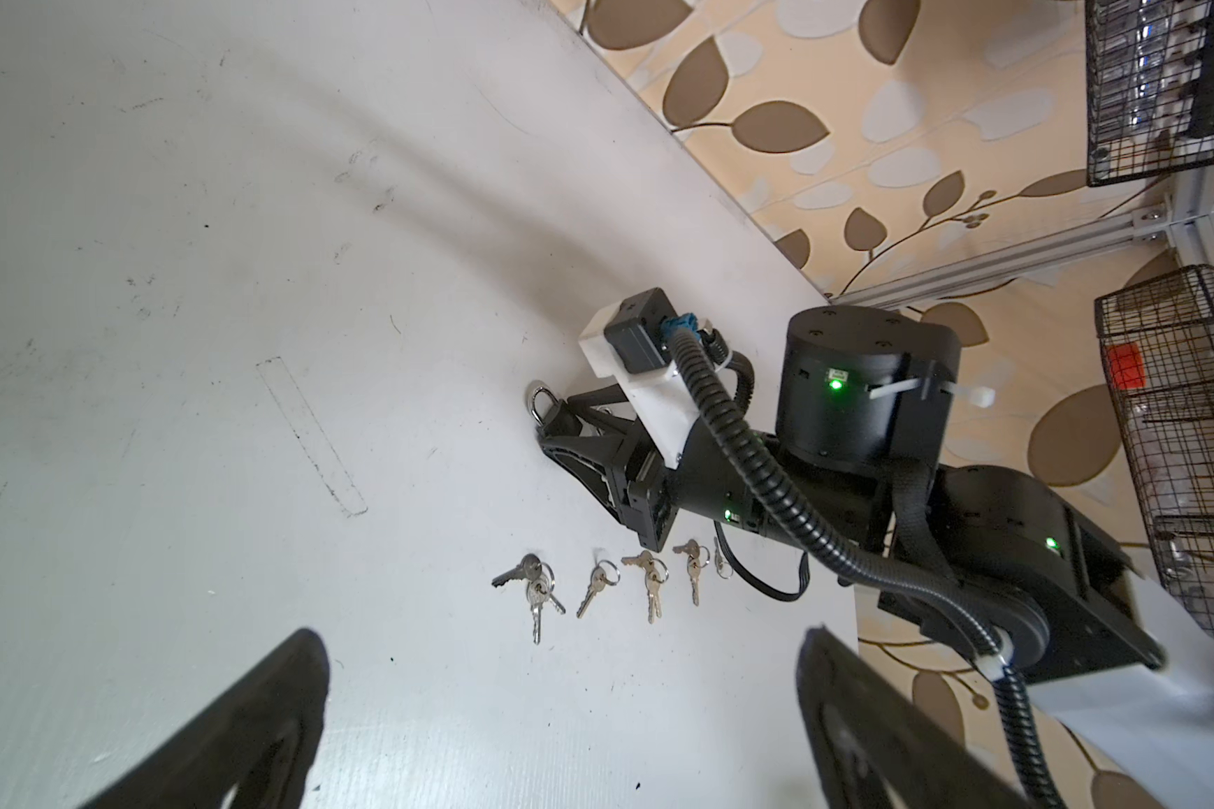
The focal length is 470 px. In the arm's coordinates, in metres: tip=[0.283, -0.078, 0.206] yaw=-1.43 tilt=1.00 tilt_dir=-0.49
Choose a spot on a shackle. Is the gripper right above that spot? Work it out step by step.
Shackle: pixel (539, 398)
Where the gripper would land: (291, 586)
Gap right in the image ≈ 0.153 m
Gap up in the image ≈ 0.115 m
Image right, in the arm's axes = (cos(yaw), sin(yaw)) = (cos(-1.43), sin(-1.43)) = (0.140, -0.990)
Image up, in the arm's axes = (-sin(yaw), cos(yaw)) = (0.990, 0.140)
Move = gap right · image right + gap up · image up = 0.153 · (0.140, -0.990) + 0.115 · (0.990, 0.140) = (0.135, -0.135) m
Target = tip + move = (0.283, -0.078) + (0.135, -0.135) = (0.418, -0.213) m
Distance to move = √(0.135² + (-0.135)²) = 0.191 m
Lined up (within 0.02 m)? 0.191 ≥ 0.02, so no
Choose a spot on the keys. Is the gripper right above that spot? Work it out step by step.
Keys: pixel (532, 587)
Where the gripper would land: (291, 586)
Gap right in the image ≈ 0.152 m
Gap up in the image ≈ -0.011 m
Image right, in the arm's axes = (cos(yaw), sin(yaw)) = (cos(-1.43), sin(-1.43)) = (0.140, -0.990)
Image up, in the arm's axes = (-sin(yaw), cos(yaw)) = (0.990, 0.140)
Move = gap right · image right + gap up · image up = 0.152 · (0.140, -0.990) + (-0.011) · (0.990, 0.140) = (0.010, -0.152) m
Target = tip + move = (0.283, -0.078) + (0.010, -0.152) = (0.293, -0.230) m
Distance to move = √(0.010² + (-0.152)²) = 0.152 m
Lined up (within 0.02 m)? 0.152 ≥ 0.02, so no
